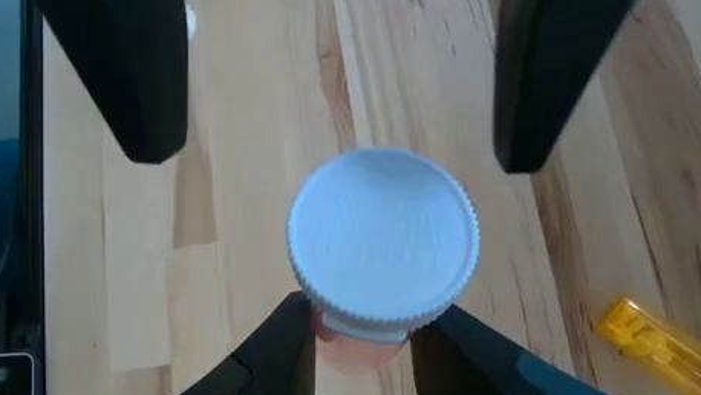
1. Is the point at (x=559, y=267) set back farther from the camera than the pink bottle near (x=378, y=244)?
yes
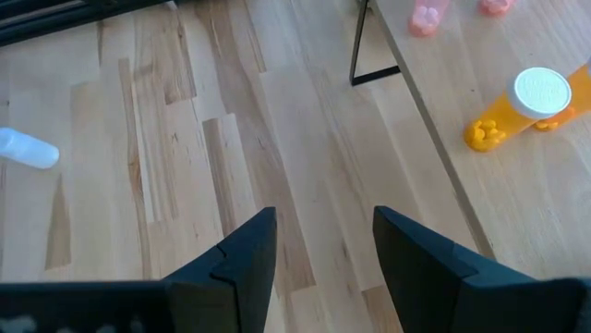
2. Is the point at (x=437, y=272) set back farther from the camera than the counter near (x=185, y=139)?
no
